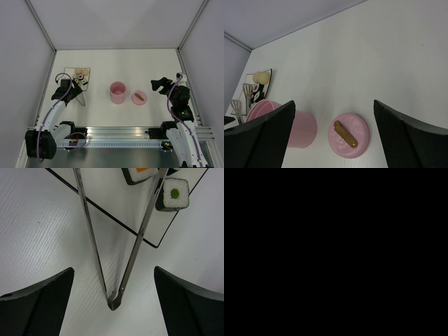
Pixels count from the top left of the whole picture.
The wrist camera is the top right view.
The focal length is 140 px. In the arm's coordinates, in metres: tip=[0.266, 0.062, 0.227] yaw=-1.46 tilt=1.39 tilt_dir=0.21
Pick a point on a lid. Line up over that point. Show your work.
Lid: pixel (358, 126)
Spot straight below the gripper: (379, 131)
Error right in the picture ≈ -0.041 m
Error up in the picture ≈ 0.012 m
Picture right, in the arm's axes = (cos(yaw), sin(yaw)) = (cos(-1.46), sin(-1.46)) = (0.111, -0.994)
Picture up, in the arm's axes = (-sin(yaw), cos(yaw)) = (0.994, 0.111)
Move = error right · picture right + error up · picture up = -0.041 · (0.111, -0.994) + 0.012 · (0.994, 0.111) = (0.007, 0.042) m
Goal = tip + move = (0.266, 0.062) + (0.007, 0.042) = (0.273, 0.104) m
Length of the move = √(0.007² + 0.042²) = 0.043 m
Already lined up (within 0.02 m)? 0.043 ≥ 0.02, so no
